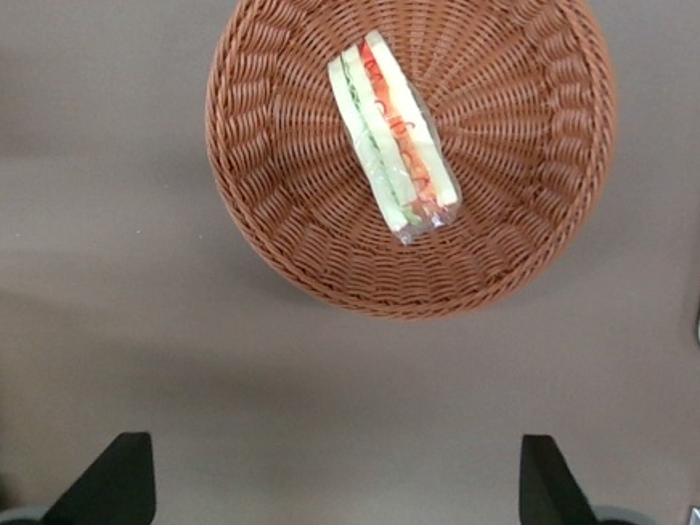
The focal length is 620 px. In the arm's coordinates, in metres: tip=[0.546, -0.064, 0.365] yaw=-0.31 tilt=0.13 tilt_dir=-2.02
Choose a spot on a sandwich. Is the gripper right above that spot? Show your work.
Sandwich: at (390, 140)
Where the gripper would land: (378, 181)
Gap right in the image ≈ 0.012 m
Gap up in the image ≈ 0.046 m
Image right, in the arm's axes = (cos(yaw), sin(yaw)) = (cos(-0.31), sin(-0.31)) = (0.952, -0.305)
Image up, in the arm's axes = (-sin(yaw), cos(yaw)) = (0.305, 0.952)
Move = gap right × image right + gap up × image up = 0.012 × (0.952, -0.305) + 0.046 × (0.305, 0.952) = (0.025, 0.040) m
Goal = tip + move = (0.546, -0.064) + (0.025, 0.040) = (0.571, -0.024) m
Distance to move = √(0.025² + 0.040²) = 0.047 m
Lined up (within 0.02 m)? 0.047 ≥ 0.02, so no
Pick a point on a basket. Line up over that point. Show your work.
Basket: at (545, 29)
Where the gripper would land: (378, 181)
Gap right in the image ≈ 0.122 m
Gap up in the image ≈ 0.117 m
Image right, in the arm's axes = (cos(yaw), sin(yaw)) = (cos(-0.31), sin(-0.31)) = (0.952, -0.305)
Image up, in the arm's axes = (-sin(yaw), cos(yaw)) = (0.305, 0.952)
Move = gap right × image right + gap up × image up = 0.122 × (0.952, -0.305) + 0.117 × (0.305, 0.952) = (0.152, 0.074) m
Goal = tip + move = (0.546, -0.064) + (0.152, 0.074) = (0.698, 0.010) m
Distance to move = √(0.152² + 0.074²) = 0.169 m
Lined up already (within 0.02 m)? 0.169 ≥ 0.02, so no
